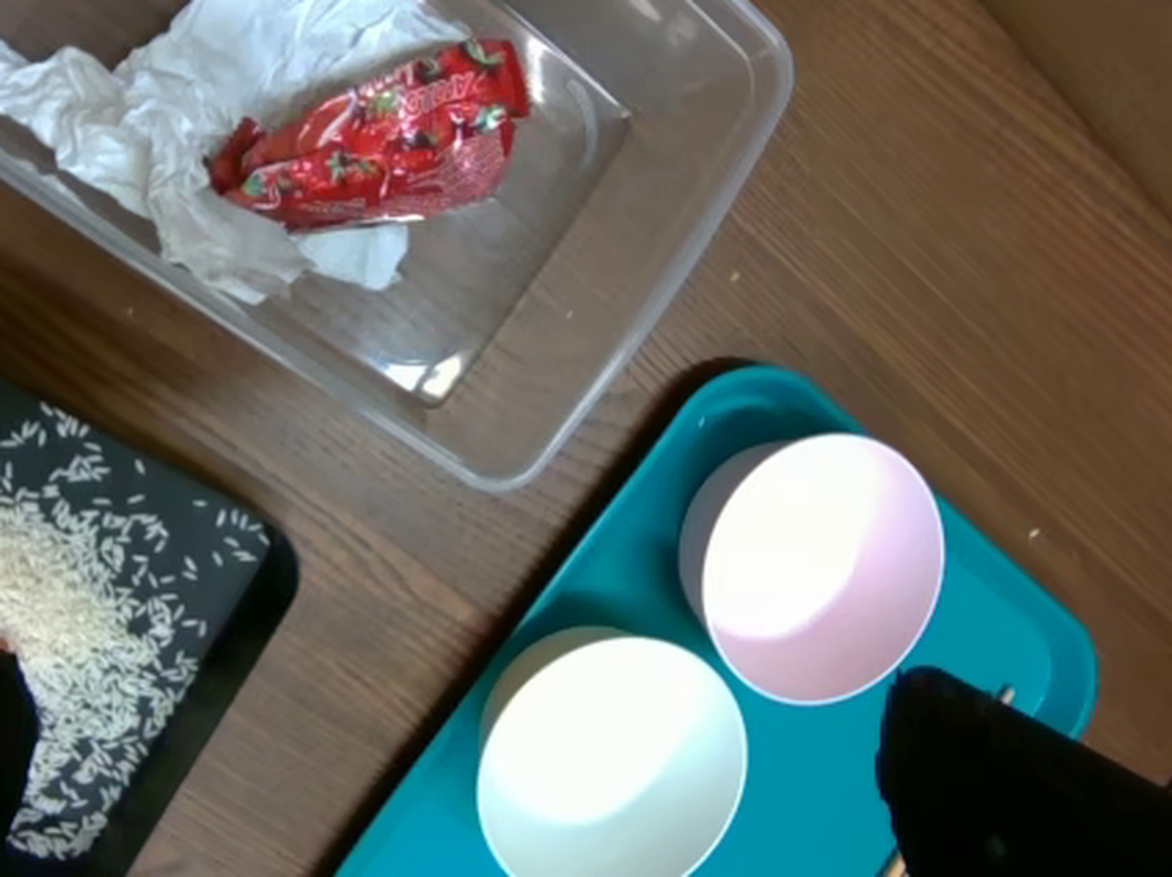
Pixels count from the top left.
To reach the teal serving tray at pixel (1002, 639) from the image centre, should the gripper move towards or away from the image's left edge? away from
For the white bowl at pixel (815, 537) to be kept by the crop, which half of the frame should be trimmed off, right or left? left
